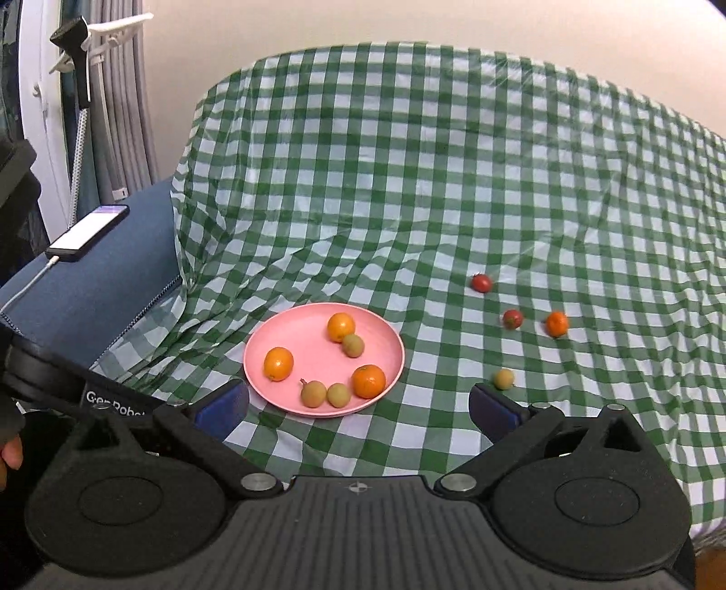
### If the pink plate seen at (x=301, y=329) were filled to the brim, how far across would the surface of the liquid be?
Approximately 19 centimetres.

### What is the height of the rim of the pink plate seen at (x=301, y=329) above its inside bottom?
Approximately 2 centimetres.

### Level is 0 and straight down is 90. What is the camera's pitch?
Approximately 36°.

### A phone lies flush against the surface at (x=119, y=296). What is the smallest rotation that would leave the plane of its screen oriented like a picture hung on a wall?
Approximately 6°.

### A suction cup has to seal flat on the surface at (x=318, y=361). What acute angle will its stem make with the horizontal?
Approximately 89°.

